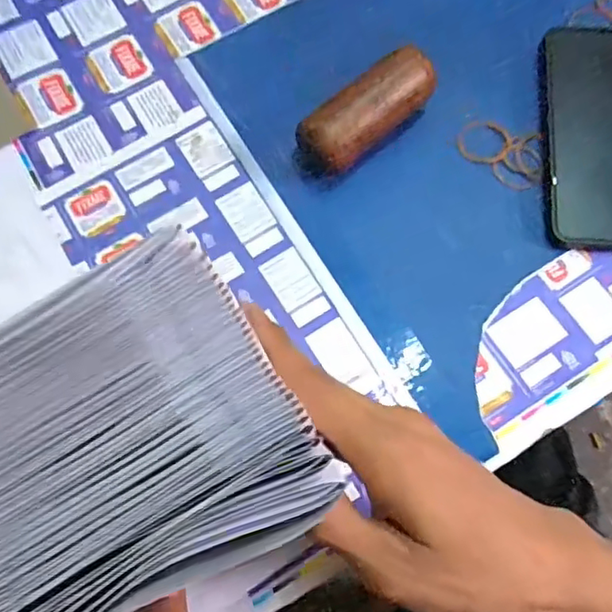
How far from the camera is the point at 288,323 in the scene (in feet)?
1.249

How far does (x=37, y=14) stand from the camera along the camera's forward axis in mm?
456

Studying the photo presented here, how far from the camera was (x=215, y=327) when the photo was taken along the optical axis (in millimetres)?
179

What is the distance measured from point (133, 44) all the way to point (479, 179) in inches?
10.98

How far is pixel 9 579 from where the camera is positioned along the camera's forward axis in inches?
6.35

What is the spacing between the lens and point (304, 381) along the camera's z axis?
0.237 metres

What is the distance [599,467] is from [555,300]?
0.902 meters

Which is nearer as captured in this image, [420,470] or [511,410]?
[420,470]

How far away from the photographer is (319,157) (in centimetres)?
38.5

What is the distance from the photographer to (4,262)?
40.1 centimetres

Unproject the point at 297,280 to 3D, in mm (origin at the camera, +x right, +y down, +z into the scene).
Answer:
(-6, -17, 389)

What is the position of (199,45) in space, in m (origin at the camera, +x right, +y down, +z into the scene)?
(-0.081, -0.197, 0.446)

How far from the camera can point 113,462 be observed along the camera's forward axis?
17.0 centimetres

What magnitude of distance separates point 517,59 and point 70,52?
1.093 feet

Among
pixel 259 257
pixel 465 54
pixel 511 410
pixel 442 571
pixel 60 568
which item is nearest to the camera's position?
pixel 60 568

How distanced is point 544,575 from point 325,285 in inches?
8.54

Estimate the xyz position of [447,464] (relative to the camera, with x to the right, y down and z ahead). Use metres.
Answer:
(0.055, 0.061, 0.228)

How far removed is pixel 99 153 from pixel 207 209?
0.092 meters

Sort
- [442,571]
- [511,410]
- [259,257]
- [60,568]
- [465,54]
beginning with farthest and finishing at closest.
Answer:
[465,54] → [259,257] → [511,410] → [442,571] → [60,568]

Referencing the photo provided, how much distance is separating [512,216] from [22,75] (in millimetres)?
372

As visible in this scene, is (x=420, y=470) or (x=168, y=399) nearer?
(x=168, y=399)

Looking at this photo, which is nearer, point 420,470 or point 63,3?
point 420,470

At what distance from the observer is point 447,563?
0.694 feet
